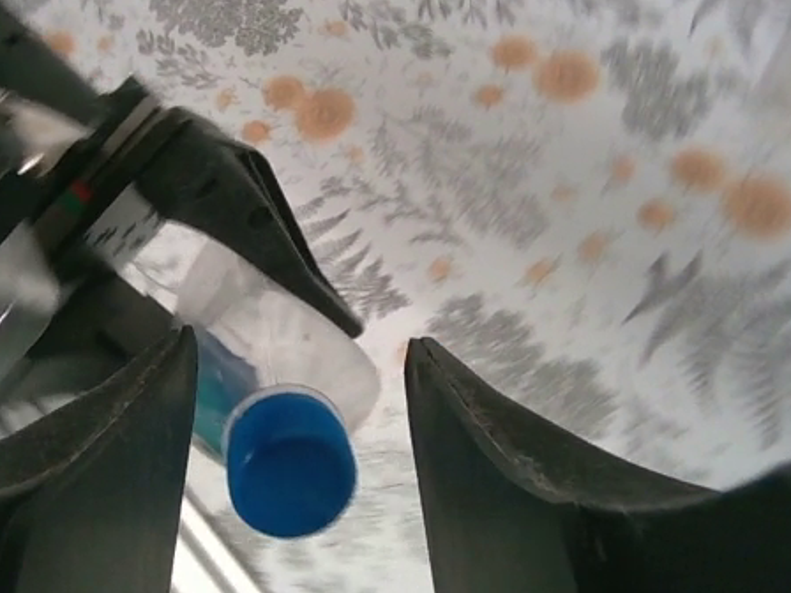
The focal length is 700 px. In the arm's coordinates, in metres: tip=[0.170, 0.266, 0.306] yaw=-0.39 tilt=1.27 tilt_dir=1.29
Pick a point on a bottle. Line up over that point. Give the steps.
Bottle: pixel (283, 385)
Where the gripper would land: (360, 389)
Offset right in the image ≈ -0.017 m
Offset up in the image ≈ -0.001 m
Image right, in the arm's axes = (cos(yaw), sin(yaw)) = (cos(-0.39), sin(-0.39)) = (0.925, -0.380)
Image up, in the arm's axes = (-sin(yaw), cos(yaw)) = (0.380, 0.925)
Move = offset right · image right + offset up · image up = -0.017 · (0.925, -0.380) + (-0.001) · (0.380, 0.925) = (-0.016, 0.006) m
New position = tip + move = (0.170, 0.266) + (-0.016, 0.006) = (0.154, 0.272) m
Length of the move = √((-0.016)² + 0.006²) = 0.017 m
Already lined up (within 0.02 m)? 0.017 < 0.02, so yes
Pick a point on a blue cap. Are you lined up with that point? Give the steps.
Blue cap: pixel (292, 465)
Where the gripper would land: (360, 389)
Offset right in the image ≈ -0.007 m
Offset up in the image ≈ -0.022 m
Image right, in the arm's axes = (cos(yaw), sin(yaw)) = (cos(-0.39), sin(-0.39)) = (0.925, -0.380)
Image up, in the arm's axes = (-sin(yaw), cos(yaw)) = (0.380, 0.925)
Move = offset right · image right + offset up · image up = -0.007 · (0.925, -0.380) + (-0.022) · (0.380, 0.925) = (-0.015, -0.018) m
New position = tip + move = (0.170, 0.266) + (-0.015, -0.018) = (0.155, 0.248) m
Length of the move = √((-0.015)² + (-0.018)²) = 0.023 m
Lined up (within 0.02 m)? 0.023 ≥ 0.02, so no
